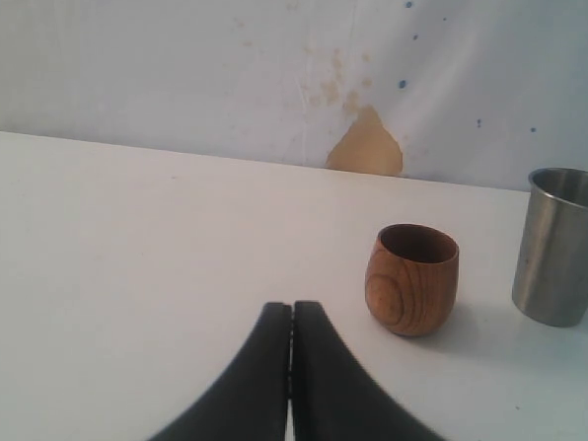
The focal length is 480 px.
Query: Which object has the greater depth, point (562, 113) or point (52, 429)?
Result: point (562, 113)
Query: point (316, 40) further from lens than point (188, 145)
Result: No
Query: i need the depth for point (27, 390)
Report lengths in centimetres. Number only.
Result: 28.5
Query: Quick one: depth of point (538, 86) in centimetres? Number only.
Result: 53.6
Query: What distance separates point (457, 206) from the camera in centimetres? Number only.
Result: 54.7
